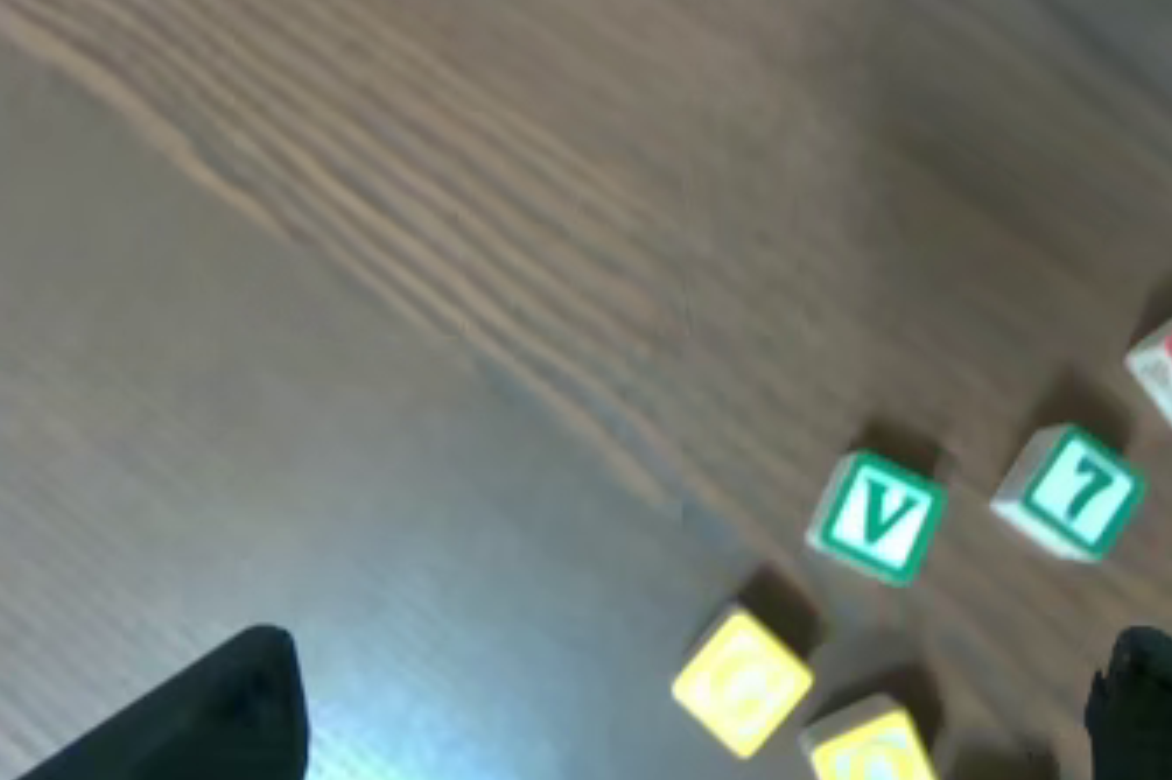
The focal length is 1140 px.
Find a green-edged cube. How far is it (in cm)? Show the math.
Pixel: (879, 508)
Edge pixels: (828, 494), (929, 541)
Span in pixels = sqrt((929 - 828)^2 + (541 - 494)^2) = 111 px
Actual span: about 3.3 cm
Depth = focal length * actual span / span in pixels = 1140 * 3.3 / 111 = 33.9 cm
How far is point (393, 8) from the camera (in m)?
0.394
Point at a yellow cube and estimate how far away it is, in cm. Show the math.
Pixel: (739, 683)
Edge pixels: (700, 645), (782, 721)
Span in pixels = sqrt((782 - 700)^2 + (721 - 645)^2) = 112 px
Actual span: about 3.2 cm
Depth = focal length * actual span / span in pixels = 1140 * 3.2 / 112 = 32.6 cm
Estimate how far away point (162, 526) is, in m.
0.360
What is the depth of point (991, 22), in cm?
39.8
